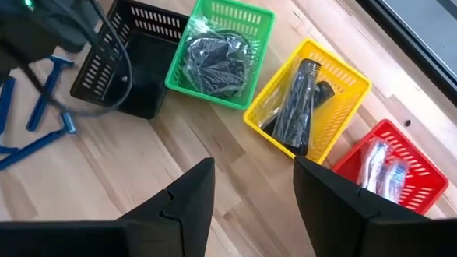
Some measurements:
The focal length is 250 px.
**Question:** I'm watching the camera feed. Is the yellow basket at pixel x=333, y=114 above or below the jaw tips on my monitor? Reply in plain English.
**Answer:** In the photo, the yellow basket at pixel x=333, y=114 is above the jaw tips.

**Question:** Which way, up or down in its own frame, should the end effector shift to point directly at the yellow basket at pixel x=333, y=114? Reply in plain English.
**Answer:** In the gripper's own frame, pointing straight at the yellow basket at pixel x=333, y=114 requires the gripper to move down.

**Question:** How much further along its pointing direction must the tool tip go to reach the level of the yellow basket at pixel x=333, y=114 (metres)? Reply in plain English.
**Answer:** Along the gripper's pointing direction, the yellow basket at pixel x=333, y=114 lies ahead of the fingertips by 0.259 metres.

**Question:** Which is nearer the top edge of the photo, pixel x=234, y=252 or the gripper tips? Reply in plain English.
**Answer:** The gripper tips are nearer the top of the photo than pixel x=234, y=252.

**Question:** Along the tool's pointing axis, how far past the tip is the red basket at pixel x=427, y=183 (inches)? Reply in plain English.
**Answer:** The approach depth from the fingertips to the red basket at pixel x=427, y=183 is about 7.4 inches.

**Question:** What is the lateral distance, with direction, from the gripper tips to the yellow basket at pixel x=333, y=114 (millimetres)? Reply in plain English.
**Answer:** Laterally, the yellow basket at pixel x=333, y=114 lies away from the gripper tips by 137 millimetres right.

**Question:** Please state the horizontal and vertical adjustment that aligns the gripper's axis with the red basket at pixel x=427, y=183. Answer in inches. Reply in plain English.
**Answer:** To center the red basket at pixel x=427, y=183 on the tool axis, the gripper moves 9.7 inches right and 5.4 inches down.

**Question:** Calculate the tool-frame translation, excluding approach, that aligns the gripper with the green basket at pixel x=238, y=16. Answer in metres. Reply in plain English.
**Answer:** To center the green basket at pixel x=238, y=16 on the tool axis, the gripper moves 0.003 metres left and 0.072 metres up.

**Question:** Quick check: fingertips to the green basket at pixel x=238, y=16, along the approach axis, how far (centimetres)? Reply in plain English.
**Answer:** The gripper's remaining advance to be level with the green basket at pixel x=238, y=16 is 31.2 centimetres.

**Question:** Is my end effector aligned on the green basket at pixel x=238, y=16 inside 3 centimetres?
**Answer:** No.

